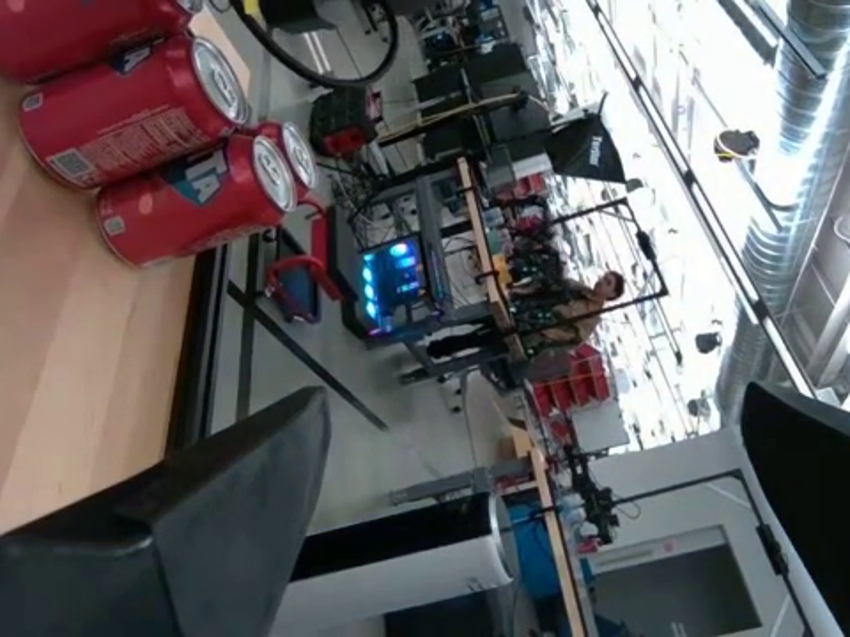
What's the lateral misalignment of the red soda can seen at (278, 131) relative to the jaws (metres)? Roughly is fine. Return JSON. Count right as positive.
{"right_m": -0.16}
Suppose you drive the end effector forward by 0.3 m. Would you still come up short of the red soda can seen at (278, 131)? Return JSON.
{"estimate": true}
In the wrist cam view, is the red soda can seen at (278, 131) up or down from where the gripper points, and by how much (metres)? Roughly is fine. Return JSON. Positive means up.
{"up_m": 0.03}
